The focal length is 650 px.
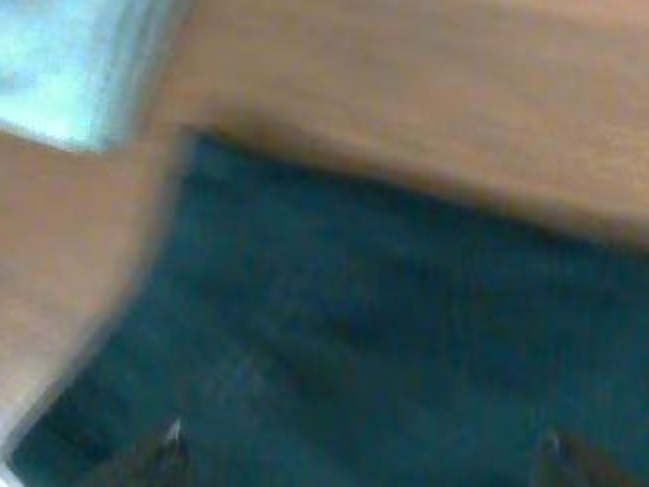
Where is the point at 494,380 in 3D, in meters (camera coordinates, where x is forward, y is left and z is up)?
(0.289, -0.077, -0.061)

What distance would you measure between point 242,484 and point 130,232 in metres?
0.165

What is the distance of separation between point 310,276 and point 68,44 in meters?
0.232

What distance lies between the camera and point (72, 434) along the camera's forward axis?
1.261 feet

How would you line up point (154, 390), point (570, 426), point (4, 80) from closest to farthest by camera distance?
point (570, 426) < point (154, 390) < point (4, 80)

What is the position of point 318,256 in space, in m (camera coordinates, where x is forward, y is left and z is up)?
(0.339, 0.002, -0.007)

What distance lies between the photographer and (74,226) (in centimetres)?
42.7

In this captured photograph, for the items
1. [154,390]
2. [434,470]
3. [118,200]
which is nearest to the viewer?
[434,470]

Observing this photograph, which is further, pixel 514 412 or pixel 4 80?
pixel 4 80

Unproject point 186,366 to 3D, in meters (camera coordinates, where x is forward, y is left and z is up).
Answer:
(0.364, 0.075, -0.067)

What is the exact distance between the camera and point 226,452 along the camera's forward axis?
34.3cm

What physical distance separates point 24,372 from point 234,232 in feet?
0.574

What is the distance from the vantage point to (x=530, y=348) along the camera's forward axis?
28.4 centimetres

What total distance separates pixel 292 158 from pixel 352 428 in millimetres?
147

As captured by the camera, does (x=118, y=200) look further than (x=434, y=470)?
Yes

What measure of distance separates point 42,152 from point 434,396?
1.039ft

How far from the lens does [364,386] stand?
316 millimetres

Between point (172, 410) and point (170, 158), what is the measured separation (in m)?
0.149

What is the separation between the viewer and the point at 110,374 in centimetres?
38.6

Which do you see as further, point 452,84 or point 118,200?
point 118,200

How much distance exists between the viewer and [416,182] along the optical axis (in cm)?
32.6

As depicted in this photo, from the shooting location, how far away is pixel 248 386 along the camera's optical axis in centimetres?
34.4

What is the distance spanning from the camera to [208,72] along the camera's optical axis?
401 mm
